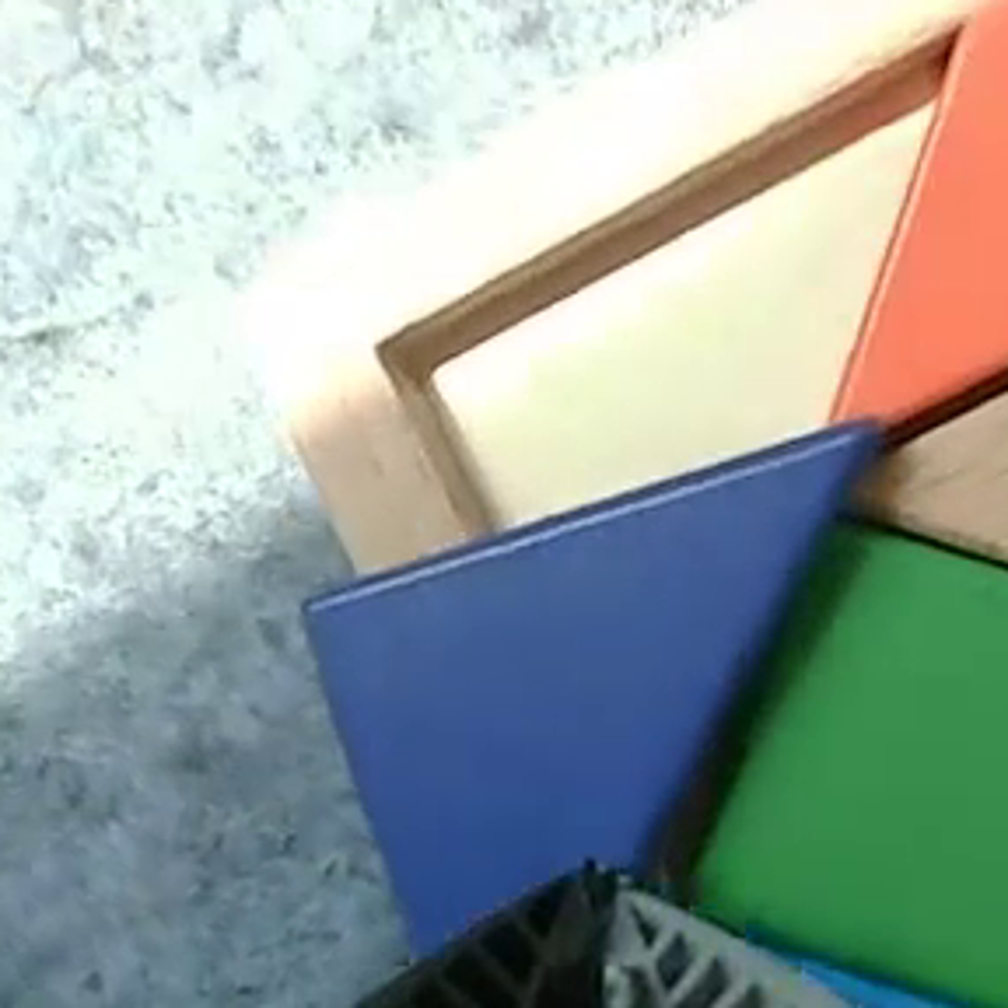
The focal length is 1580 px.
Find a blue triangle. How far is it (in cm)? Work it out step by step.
Position in the image: (530, 684)
Edges: (582, 509), (679, 791)
Span in pixels = sqrt((679 - 582)^2 + (791 - 509)^2) = 298 px
Physical span: about 2.3 cm
Distance = focal length * physical span / span in pixels = 1580 * 2.3 / 298 = 12.2 cm
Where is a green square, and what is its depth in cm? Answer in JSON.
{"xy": [974, 736], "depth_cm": 12.8}
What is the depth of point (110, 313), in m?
0.143
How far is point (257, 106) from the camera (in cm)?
13.9
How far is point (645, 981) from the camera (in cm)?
11.7
